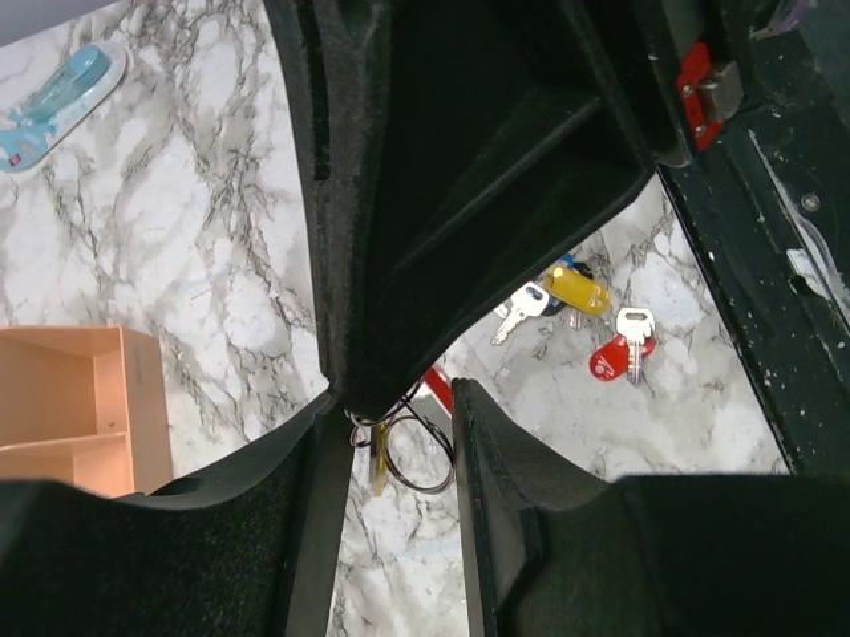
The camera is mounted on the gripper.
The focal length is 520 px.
| side shift to align with the yellow key located at (565,284) | right 103 mm |
